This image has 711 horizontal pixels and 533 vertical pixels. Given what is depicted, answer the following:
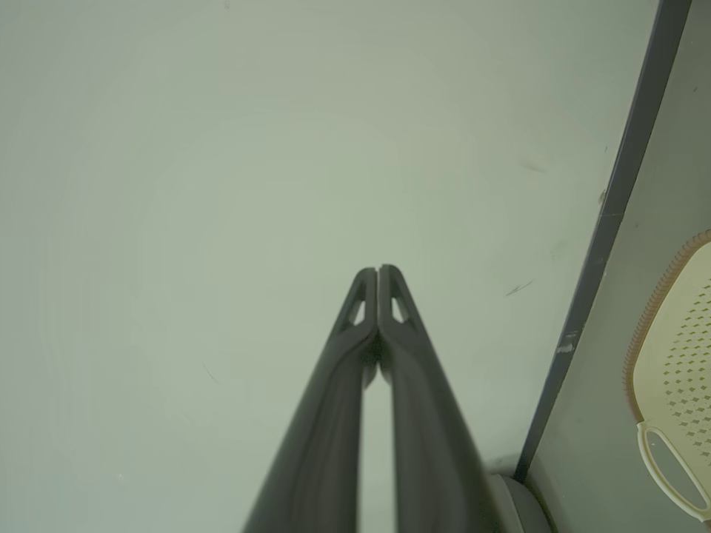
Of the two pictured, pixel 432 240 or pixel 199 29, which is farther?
pixel 432 240

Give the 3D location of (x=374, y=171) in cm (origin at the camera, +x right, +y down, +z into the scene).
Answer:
(2.5, -12.4, 47.4)

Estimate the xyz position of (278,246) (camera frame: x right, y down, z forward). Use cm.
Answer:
(-10.4, -2.8, 49.5)

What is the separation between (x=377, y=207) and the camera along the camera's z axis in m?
0.494

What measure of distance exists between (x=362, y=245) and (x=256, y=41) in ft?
0.900

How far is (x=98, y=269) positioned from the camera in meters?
0.480

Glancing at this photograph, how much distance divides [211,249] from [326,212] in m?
0.160

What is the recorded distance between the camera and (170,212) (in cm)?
46.0

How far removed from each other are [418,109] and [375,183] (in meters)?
0.104

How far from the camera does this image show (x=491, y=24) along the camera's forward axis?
430 millimetres

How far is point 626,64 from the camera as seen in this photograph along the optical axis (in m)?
0.476

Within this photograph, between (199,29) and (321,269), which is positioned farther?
(321,269)

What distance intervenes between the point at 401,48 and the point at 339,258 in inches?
10.78

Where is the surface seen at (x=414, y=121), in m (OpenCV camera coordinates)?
(0.074, -0.184, 0.457)

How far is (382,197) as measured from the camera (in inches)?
19.29

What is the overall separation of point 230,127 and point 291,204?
114mm

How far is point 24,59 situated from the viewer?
1.200ft

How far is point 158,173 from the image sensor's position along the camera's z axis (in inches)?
16.91

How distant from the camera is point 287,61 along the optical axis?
40.8 cm

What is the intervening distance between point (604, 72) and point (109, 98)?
2.019ft
